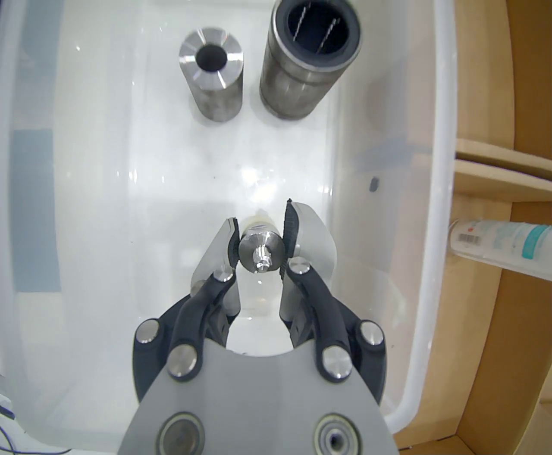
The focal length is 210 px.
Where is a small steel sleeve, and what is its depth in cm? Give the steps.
Position in the image: (212, 82)
Opposite edges: (188, 85), (243, 61)
Size in pixels = √((243 - 188)² + (85 - 61)²) = 60 px
Physical size ≈ 3.6 cm
Depth = focal length × physical size / size in pixels = 210 × 3.6 / 60 = 12.6 cm
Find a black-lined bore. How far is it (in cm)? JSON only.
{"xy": [308, 56], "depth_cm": 10.5}
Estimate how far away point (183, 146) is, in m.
0.169
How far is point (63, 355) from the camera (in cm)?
17.1
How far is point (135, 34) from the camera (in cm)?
15.5
